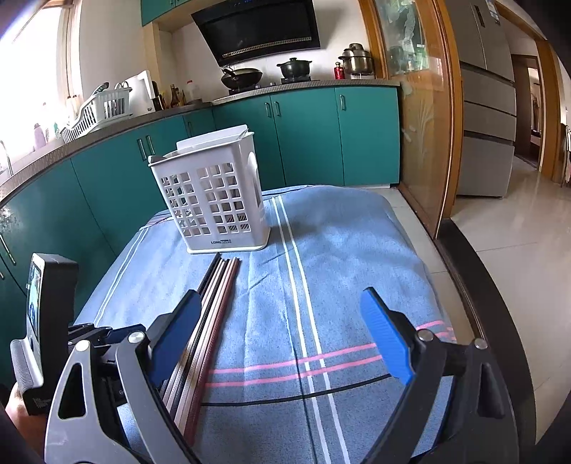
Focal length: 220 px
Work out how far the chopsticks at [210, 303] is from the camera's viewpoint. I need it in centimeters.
Approx. 24.2 centimeters
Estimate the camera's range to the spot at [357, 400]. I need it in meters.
Approx. 0.130 meters
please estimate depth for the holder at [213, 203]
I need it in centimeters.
Approx. 28.1 centimeters
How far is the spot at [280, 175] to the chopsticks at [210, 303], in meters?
Approx. 1.398 meters
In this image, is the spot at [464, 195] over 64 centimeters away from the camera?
Yes
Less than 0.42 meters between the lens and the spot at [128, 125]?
No
